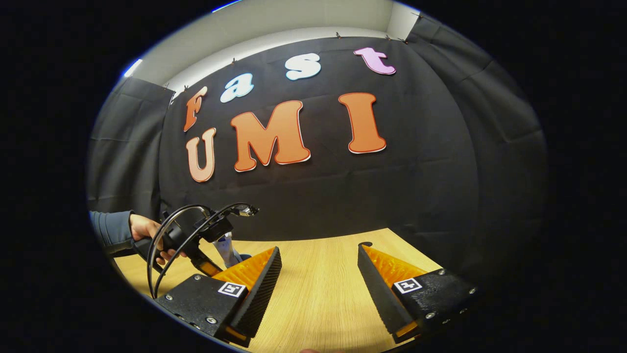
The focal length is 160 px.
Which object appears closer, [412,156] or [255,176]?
[412,156]

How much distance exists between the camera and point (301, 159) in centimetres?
61.4

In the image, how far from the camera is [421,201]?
534 mm

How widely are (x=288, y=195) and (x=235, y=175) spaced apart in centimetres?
28.8

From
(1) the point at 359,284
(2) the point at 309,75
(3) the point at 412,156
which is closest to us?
(1) the point at 359,284

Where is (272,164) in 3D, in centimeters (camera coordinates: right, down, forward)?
(-18.5, -7.8, 64.2)

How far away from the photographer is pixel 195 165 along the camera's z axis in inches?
28.82

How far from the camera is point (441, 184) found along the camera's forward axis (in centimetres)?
50.6

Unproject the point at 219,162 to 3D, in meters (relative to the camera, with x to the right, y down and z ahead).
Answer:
(-0.499, -0.111, 0.696)

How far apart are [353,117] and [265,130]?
0.375m

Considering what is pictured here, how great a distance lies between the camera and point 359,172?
577 millimetres

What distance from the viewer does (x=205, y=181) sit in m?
0.720

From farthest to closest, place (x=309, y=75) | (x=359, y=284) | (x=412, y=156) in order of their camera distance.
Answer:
(x=309, y=75) > (x=412, y=156) > (x=359, y=284)

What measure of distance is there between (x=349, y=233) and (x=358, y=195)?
0.180 meters

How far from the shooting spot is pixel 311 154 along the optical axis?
0.605 m

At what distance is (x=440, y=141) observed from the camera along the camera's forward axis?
48.8 centimetres

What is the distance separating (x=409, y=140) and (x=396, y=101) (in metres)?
0.203

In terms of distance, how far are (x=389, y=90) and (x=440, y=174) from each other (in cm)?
46.3

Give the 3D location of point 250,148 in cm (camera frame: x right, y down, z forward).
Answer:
(-29.7, -16.8, 65.8)

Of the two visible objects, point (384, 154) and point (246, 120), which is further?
point (246, 120)

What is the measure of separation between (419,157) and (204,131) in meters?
1.102

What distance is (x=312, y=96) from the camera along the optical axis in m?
0.590

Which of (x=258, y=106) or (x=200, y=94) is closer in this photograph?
(x=258, y=106)
